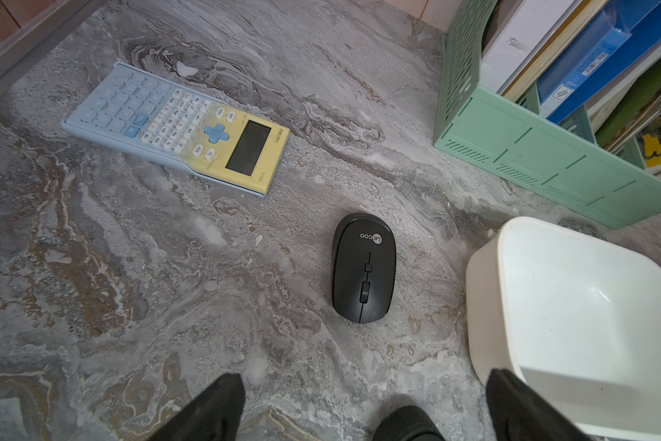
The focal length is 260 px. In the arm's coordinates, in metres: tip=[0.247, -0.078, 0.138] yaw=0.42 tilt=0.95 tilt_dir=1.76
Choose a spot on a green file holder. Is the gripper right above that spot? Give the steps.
Green file holder: at (523, 148)
Spot straight below the gripper: (315, 372)
Error right in the picture ≈ 0.224 m
Error up in the picture ≈ 0.225 m
Picture right, in the arm's axes = (cos(yaw), sin(yaw)) = (cos(0.42), sin(0.42)) = (0.913, 0.408)
Picture up, in the arm's axes = (-sin(yaw), cos(yaw)) = (-0.408, 0.913)
Move = error right × picture right + error up × picture up = 0.224 × (0.913, 0.408) + 0.225 × (-0.408, 0.913) = (0.113, 0.297) m
Goal = tip + move = (0.247, -0.078) + (0.113, 0.297) = (0.360, 0.219) m
Length of the move = √(0.113² + 0.297²) = 0.318 m
Lined up (within 0.02 m)? 0.318 ≥ 0.02, so no
